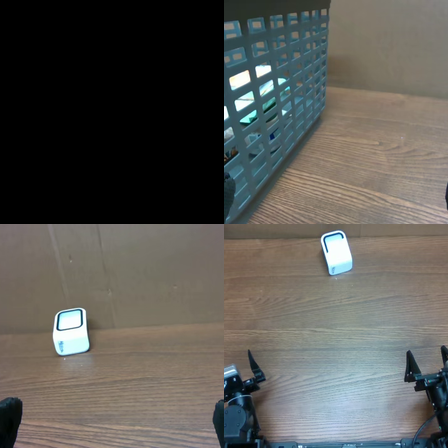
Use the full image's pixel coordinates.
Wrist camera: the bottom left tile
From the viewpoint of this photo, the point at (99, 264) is 588mm away.
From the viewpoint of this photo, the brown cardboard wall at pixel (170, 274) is 559mm away.
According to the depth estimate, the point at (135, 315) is 638mm from the camera.
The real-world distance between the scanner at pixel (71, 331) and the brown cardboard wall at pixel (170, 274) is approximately 314mm.
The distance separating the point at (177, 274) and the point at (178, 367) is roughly 276mm.
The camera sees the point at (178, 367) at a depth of 420mm.
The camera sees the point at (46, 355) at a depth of 559mm.
